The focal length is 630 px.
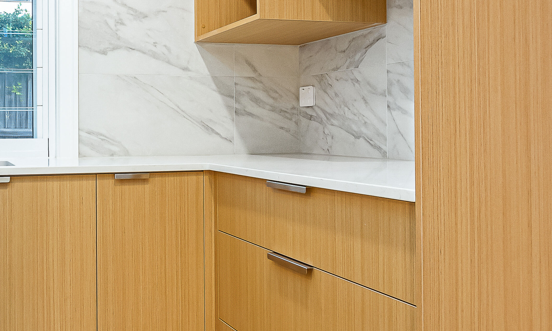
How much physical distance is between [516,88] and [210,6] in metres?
1.61

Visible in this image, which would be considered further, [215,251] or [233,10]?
[233,10]

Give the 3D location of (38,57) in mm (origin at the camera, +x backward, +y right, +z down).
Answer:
(-2426, -950, -434)

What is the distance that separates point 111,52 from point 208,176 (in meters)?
0.75

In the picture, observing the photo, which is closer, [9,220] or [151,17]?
[9,220]

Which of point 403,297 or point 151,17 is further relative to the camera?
point 151,17

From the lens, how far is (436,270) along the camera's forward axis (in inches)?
45.6

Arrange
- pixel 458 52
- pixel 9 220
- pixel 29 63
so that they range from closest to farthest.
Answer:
1. pixel 458 52
2. pixel 9 220
3. pixel 29 63

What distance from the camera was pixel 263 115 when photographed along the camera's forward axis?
8.95 feet

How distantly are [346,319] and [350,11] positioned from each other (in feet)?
3.70

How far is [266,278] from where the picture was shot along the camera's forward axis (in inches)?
69.1

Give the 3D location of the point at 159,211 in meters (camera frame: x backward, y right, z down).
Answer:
(-2.02, -0.38, 0.15)

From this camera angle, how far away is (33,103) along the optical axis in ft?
7.96

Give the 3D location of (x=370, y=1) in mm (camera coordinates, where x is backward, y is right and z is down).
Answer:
(-2167, 311, -552)

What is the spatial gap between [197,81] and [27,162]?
0.77 m

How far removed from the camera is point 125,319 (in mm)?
1989

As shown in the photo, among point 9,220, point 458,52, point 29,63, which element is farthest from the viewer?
point 29,63

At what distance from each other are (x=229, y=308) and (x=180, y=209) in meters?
0.35

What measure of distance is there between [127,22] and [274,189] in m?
1.18

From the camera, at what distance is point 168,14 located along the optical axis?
2.55m

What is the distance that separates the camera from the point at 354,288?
1.37 m

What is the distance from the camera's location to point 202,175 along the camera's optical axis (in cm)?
209

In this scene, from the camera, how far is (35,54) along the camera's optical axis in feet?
7.96
